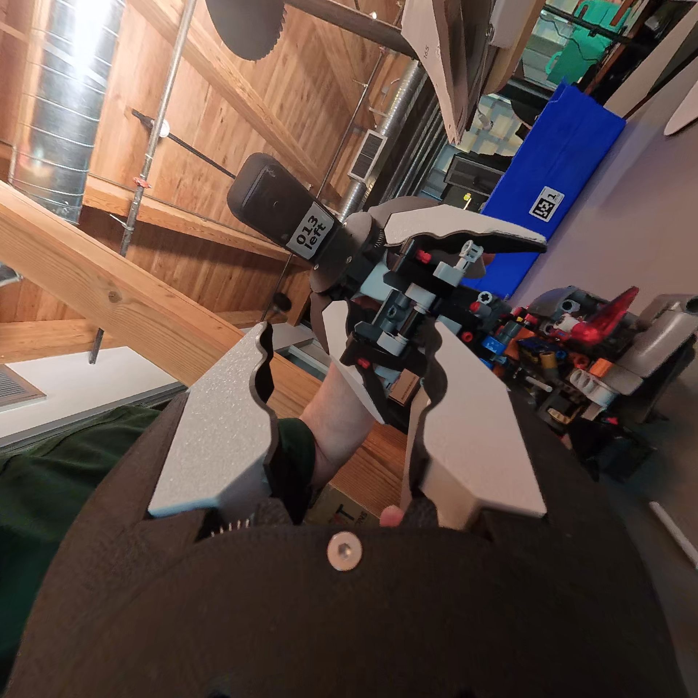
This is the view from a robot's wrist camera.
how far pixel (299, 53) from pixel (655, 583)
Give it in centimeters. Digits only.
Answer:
464.1
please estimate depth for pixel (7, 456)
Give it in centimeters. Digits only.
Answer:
28.0
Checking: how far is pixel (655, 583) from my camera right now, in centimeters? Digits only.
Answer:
9.4
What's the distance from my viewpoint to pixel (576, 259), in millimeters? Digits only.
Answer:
297
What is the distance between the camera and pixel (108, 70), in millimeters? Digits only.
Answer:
1349
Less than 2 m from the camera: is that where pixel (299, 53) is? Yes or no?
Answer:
no
